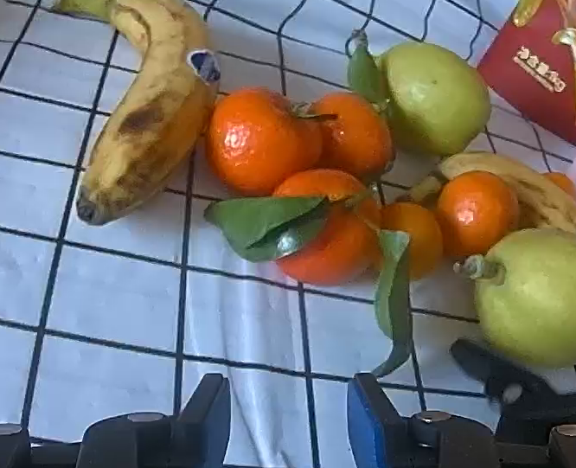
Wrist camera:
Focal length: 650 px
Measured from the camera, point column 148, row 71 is 26.4 cm away.
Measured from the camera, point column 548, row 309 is 23.8 cm away.
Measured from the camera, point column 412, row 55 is 32.2 cm away.
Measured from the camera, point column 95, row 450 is 8.8 cm away.
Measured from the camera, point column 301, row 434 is 21.2 cm away.
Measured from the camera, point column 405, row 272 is 22.7 cm away.
